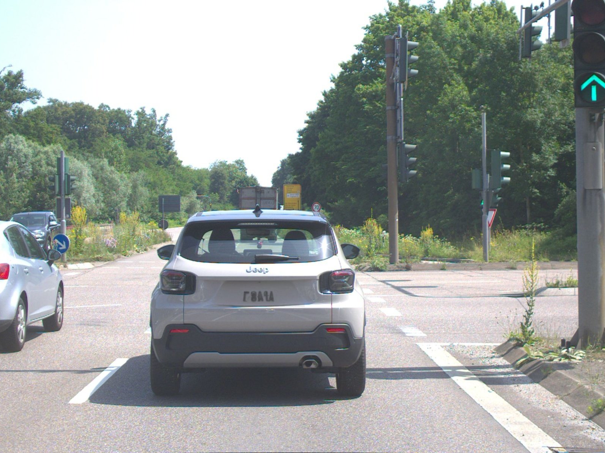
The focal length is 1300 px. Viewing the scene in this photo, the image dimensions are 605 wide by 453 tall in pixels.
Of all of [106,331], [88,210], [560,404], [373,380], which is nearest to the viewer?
[560,404]

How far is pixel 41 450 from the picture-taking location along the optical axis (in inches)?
324

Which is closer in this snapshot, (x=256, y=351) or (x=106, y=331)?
(x=256, y=351)

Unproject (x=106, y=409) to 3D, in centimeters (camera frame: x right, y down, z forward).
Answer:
(-153, 141, 1005)

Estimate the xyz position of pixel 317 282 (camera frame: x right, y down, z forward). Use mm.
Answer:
(115, 424, 9863)

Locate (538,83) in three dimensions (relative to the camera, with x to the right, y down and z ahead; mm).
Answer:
(10762, -6510, 59324)

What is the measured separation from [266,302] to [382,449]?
1.90m

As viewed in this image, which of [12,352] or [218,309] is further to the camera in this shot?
[12,352]

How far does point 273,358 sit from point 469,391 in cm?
225

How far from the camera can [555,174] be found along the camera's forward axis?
196 feet

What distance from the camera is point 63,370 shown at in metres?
12.5

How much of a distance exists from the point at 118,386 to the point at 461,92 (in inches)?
2125

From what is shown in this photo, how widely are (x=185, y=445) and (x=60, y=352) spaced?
568 centimetres

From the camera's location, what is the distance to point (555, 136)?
196 feet

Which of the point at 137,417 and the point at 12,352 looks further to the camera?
the point at 12,352

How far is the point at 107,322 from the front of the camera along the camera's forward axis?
17.8 meters

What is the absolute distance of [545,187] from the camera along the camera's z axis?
61086 millimetres

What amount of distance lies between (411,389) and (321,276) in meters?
1.93

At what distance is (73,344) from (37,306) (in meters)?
0.90

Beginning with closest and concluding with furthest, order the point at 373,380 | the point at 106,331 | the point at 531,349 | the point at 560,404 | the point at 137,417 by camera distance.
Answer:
the point at 137,417 → the point at 560,404 → the point at 373,380 → the point at 531,349 → the point at 106,331

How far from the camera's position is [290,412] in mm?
9915

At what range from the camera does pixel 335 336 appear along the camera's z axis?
32.0ft

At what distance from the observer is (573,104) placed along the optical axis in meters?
66.4
